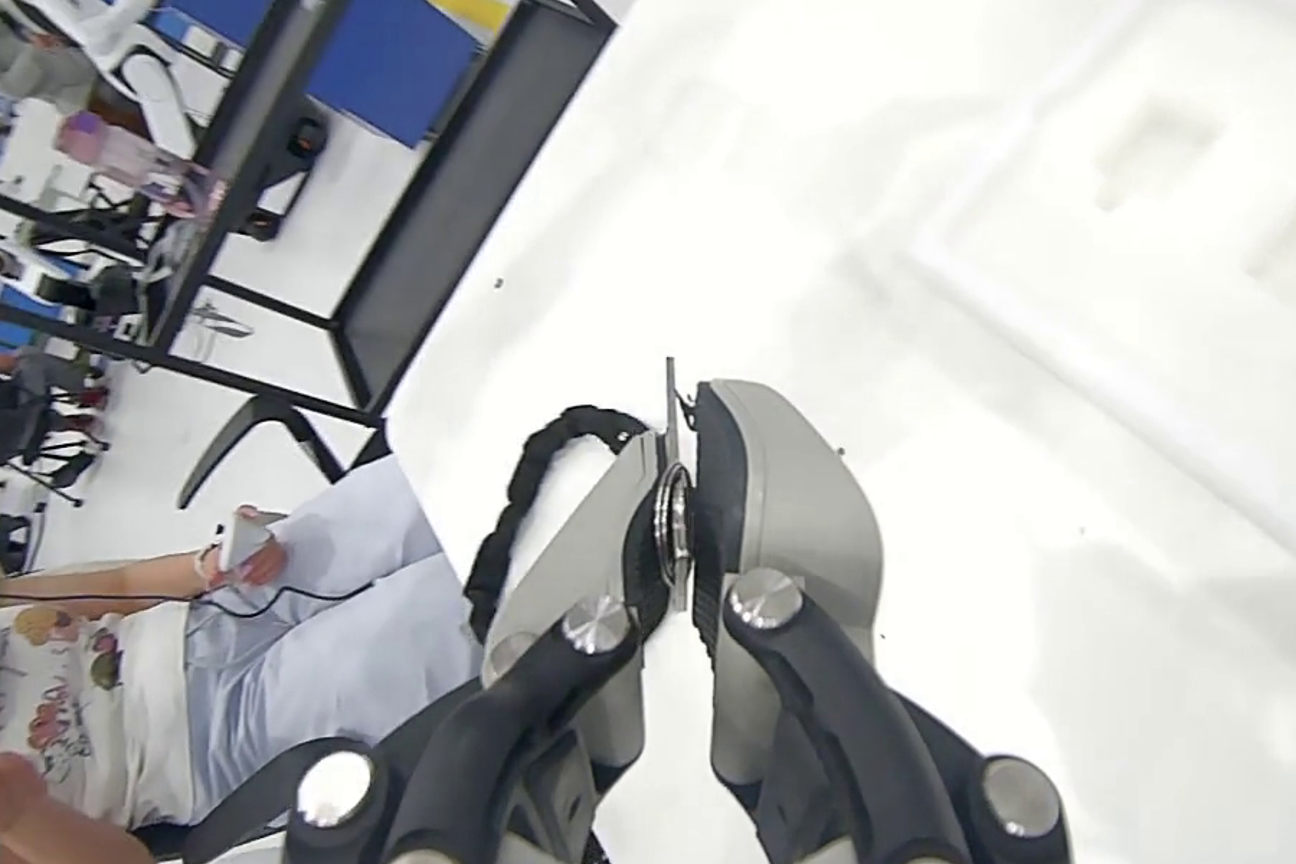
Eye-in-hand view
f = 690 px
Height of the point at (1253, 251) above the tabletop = 31 mm
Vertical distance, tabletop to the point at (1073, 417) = 0 mm
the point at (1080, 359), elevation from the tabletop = 36 mm
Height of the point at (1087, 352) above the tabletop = 36 mm
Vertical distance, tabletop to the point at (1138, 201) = 32 mm
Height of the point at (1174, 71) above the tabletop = 36 mm
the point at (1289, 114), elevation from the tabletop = 33 mm
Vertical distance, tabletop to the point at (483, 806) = 324 mm
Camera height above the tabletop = 370 mm
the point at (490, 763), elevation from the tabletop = 322 mm
